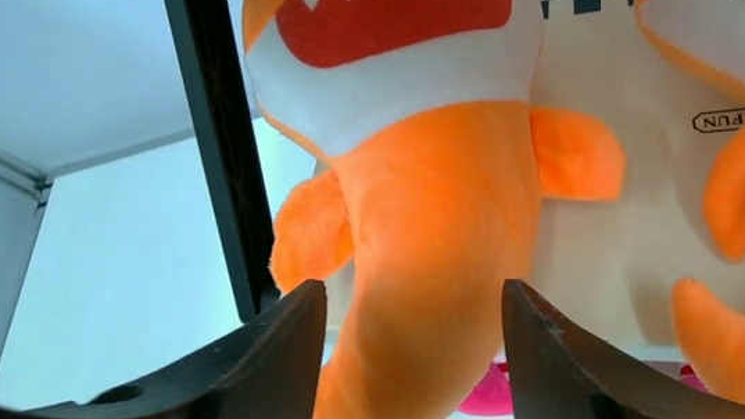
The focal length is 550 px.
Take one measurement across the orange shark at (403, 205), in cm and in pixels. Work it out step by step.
True span ≈ 12.3 cm
Edge pixels: (277, 218), (621, 183)
Apparent span = √((621 - 277)² + (218 - 183)²) = 346 px
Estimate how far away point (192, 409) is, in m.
0.065
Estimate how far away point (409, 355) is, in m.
0.159
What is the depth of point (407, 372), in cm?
16.0
